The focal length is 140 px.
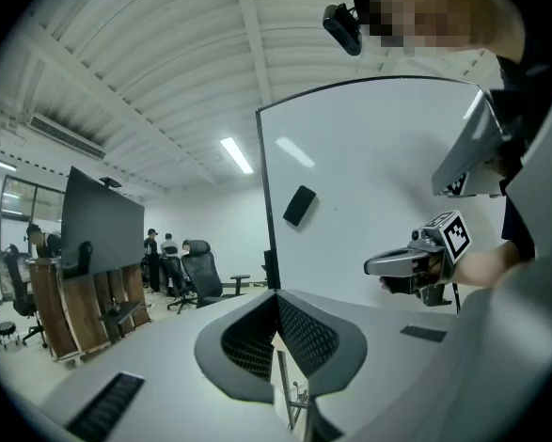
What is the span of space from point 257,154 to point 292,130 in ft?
9.131

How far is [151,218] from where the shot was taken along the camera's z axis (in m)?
3.734

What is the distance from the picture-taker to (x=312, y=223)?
406 mm

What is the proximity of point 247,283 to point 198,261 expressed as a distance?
2195 mm

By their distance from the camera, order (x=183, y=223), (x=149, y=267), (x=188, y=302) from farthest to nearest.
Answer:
1. (x=183, y=223)
2. (x=149, y=267)
3. (x=188, y=302)

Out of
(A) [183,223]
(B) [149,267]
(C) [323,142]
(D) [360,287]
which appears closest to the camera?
(D) [360,287]

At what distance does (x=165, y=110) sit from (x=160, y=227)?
11.594 ft

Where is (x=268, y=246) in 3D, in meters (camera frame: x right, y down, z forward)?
(-0.183, 0.629, 3.418)

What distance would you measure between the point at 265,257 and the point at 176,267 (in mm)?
2371

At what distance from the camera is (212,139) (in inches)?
87.23

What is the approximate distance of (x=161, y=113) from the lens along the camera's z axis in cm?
135.2

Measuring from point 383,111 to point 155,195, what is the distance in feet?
18.439

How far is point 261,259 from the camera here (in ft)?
11.151

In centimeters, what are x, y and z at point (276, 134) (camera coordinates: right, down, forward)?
(0.3, -31.9, 47.2)

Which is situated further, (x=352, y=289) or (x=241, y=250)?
(x=241, y=250)

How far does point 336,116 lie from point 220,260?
3751 mm

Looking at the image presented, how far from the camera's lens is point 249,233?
349.7 cm

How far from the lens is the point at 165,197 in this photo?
3787 mm

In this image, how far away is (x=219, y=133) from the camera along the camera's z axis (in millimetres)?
2084

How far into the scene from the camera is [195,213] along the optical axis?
3661mm

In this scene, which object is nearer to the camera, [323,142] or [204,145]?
[323,142]

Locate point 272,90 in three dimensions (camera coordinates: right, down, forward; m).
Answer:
(-0.052, -1.671, 1.437)

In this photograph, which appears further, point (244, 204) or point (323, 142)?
point (244, 204)
